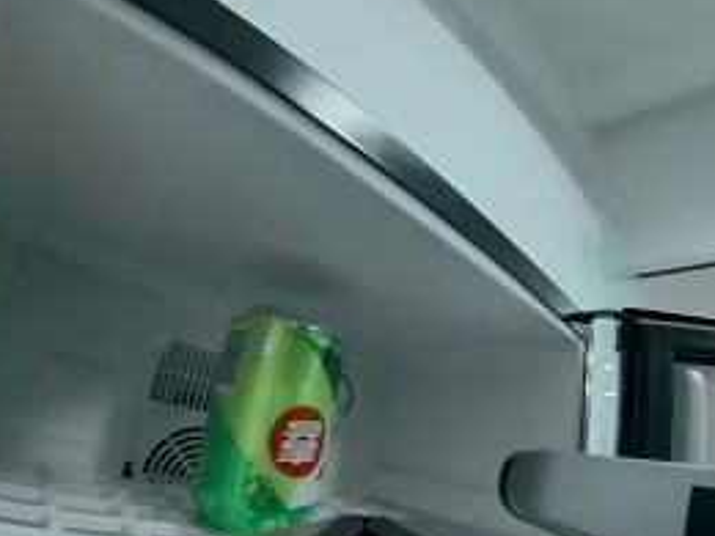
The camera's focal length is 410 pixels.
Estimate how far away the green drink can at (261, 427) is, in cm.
19.8
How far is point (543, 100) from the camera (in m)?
2.039
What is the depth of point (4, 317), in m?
0.216
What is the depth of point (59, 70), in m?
0.101
